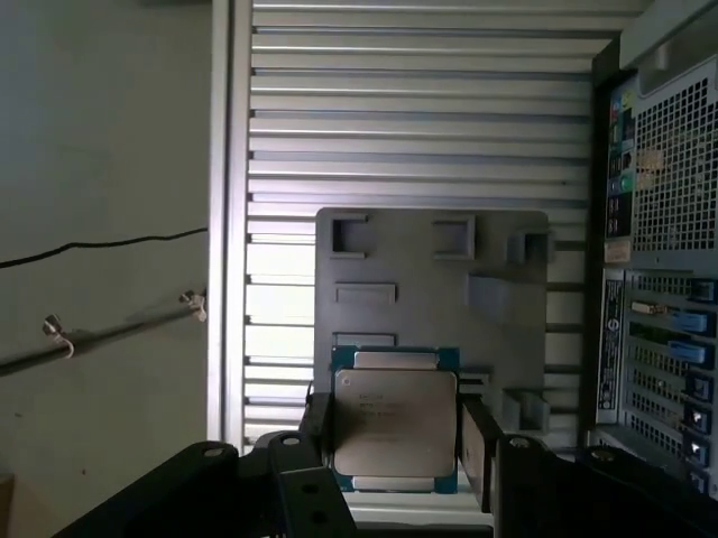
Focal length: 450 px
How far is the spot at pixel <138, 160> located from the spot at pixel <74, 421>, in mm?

791 millimetres

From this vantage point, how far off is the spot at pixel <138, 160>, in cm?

126.6 centimetres

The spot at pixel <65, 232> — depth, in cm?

127.2 centimetres

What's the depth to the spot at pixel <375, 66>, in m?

0.418 metres

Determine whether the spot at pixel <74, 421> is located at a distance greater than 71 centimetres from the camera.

yes

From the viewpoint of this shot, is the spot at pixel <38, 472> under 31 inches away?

no

